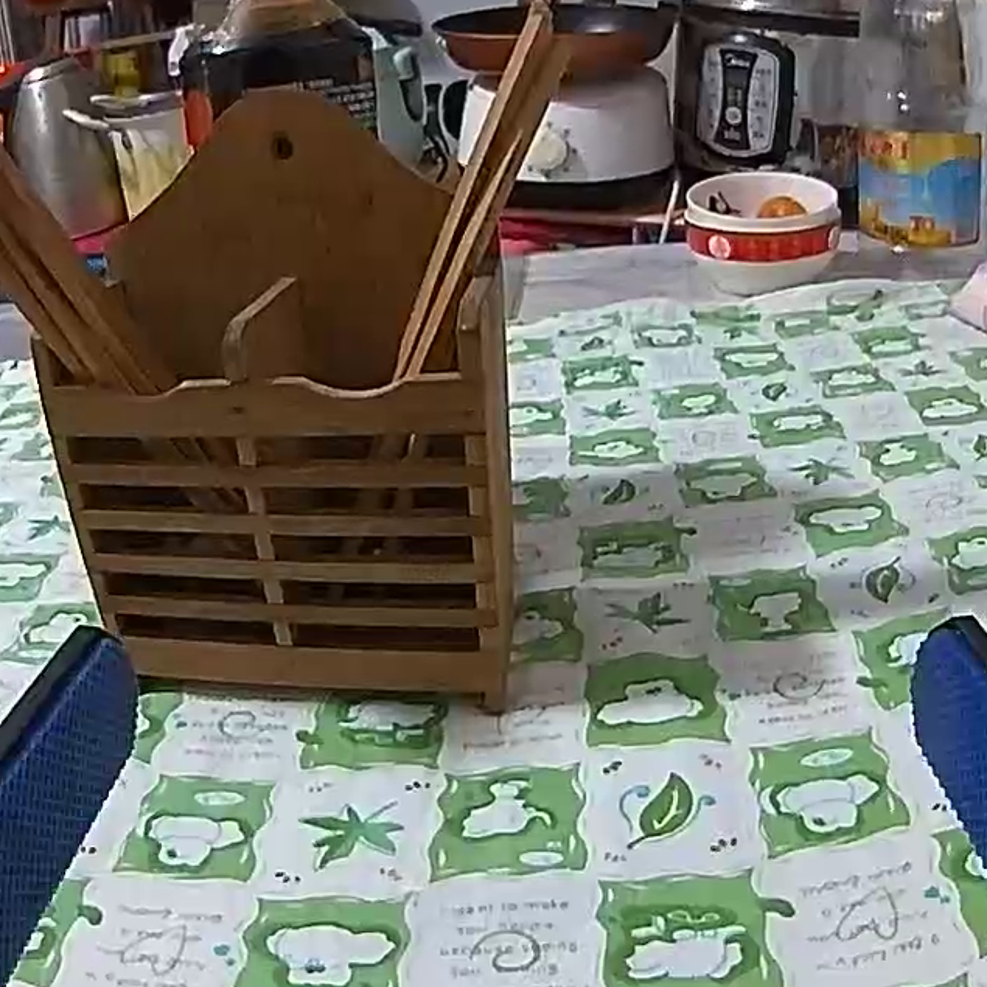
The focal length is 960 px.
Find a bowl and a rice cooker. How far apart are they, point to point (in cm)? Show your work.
Bowl: pixel (743, 255), depth ≈ 67.3 cm
Rice cooker: pixel (770, 24), depth ≈ 86.6 cm
Offset across the image ≈ 26.4 cm
Depth offset = 86.6 − 67.3 = 19.3 cm
Total distance = √(offset across the image² + depth offset²) = √(26.4² + 19.3²) = 32.7 cm
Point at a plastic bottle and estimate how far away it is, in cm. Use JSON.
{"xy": [916, 114], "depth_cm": 68.3}
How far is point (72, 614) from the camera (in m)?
0.357
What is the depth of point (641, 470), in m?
0.447
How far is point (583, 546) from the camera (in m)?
0.389
